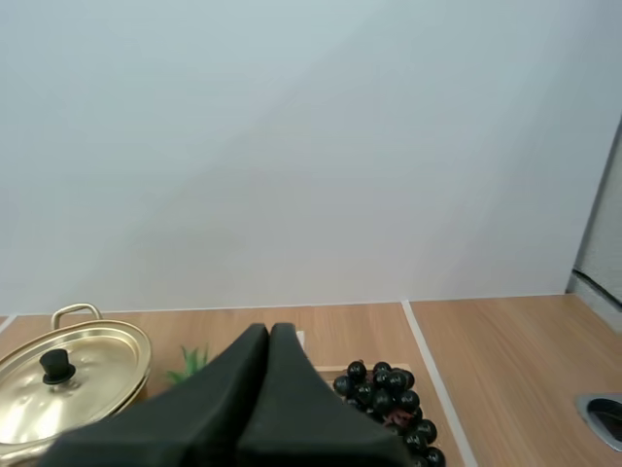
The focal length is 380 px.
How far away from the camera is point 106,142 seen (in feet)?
1.536

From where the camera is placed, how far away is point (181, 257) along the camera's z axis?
54.6 centimetres

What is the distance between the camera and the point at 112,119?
1.494ft

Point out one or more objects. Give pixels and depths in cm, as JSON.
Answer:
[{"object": "grapes", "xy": [394, 394], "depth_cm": 36.7}, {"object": "pot", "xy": [68, 374], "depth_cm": 36.8}]

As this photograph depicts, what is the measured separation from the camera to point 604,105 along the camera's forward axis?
0.470 meters

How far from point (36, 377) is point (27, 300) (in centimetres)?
26.3

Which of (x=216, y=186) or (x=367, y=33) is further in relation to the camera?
(x=216, y=186)

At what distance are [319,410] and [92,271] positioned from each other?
1.937ft

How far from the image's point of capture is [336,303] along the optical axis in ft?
1.936

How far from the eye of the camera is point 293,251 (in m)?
0.547

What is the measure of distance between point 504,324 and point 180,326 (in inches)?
18.51

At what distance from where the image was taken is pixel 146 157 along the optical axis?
0.478 meters

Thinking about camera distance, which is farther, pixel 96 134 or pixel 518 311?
pixel 518 311

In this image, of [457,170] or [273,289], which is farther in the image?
[273,289]

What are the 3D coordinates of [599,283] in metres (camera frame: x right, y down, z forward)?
(0.422, 0.069, 0.551)

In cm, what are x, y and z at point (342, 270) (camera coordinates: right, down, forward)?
(4.4, 5.0, 56.4)

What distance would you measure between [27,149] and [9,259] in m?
0.178

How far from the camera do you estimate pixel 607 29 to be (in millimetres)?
432
